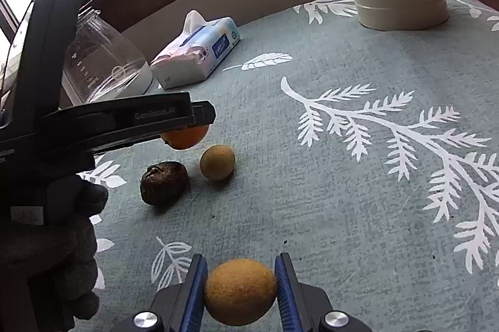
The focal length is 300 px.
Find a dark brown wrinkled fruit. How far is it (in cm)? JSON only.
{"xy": [165, 179], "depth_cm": 23.3}
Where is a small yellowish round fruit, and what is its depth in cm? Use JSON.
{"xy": [217, 161], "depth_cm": 22.1}
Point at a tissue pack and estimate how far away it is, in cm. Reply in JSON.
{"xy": [190, 58], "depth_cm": 37.4}
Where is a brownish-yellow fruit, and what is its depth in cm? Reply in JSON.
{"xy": [242, 287], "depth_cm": 10.0}
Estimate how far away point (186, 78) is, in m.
0.403
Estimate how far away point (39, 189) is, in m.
0.117
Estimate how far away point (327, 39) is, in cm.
31.8
